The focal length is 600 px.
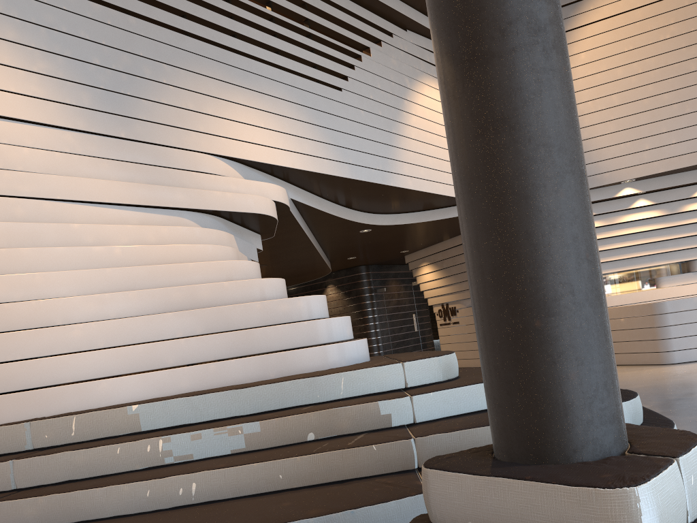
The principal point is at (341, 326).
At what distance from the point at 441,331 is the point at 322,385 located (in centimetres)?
1011

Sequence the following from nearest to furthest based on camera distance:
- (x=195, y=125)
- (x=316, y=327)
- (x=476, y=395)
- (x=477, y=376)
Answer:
(x=476, y=395) < (x=477, y=376) < (x=316, y=327) < (x=195, y=125)

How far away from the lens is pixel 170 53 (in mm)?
5108

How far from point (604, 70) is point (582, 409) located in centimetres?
869

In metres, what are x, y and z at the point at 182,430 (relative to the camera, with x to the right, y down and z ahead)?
(-0.90, 0.58, 3.39)

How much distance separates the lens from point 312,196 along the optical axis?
7326 mm

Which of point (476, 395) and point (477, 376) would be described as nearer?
point (476, 395)

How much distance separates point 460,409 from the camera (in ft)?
11.5

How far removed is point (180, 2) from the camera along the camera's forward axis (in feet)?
17.3

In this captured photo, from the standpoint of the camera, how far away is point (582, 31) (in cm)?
876

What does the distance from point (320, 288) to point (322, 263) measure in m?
3.81

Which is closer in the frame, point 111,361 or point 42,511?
point 42,511

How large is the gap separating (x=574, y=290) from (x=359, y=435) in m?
1.99

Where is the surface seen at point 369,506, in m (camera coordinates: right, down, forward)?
(0.12, 0.80, 2.67)

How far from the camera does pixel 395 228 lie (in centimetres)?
990

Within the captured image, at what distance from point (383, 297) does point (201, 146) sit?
992cm

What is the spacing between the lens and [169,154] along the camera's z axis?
4.98 m

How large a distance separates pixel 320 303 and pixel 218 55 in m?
2.81

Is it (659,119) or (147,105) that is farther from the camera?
(659,119)

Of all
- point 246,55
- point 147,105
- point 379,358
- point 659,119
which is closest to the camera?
point 379,358

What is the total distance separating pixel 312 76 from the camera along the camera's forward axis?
6604mm

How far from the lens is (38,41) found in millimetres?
4212

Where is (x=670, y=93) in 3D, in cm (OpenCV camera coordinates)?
(456, -323, 834)
